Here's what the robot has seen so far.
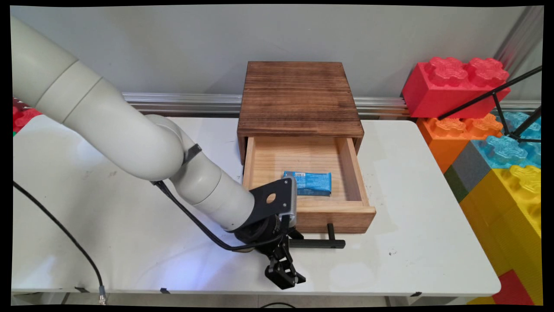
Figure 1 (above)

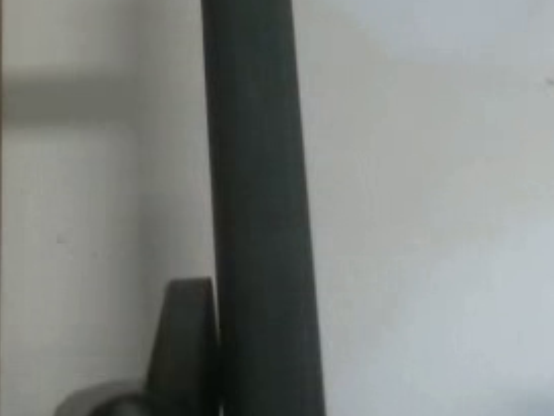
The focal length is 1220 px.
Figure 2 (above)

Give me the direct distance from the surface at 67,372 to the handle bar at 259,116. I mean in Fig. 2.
around 9.7 cm

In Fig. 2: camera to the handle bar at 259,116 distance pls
around 17.9 cm

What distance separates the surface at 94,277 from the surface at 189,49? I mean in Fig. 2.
around 5.6 cm

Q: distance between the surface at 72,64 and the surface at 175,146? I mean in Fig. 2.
around 3.0 cm

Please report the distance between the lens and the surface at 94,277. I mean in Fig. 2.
around 26.0 cm

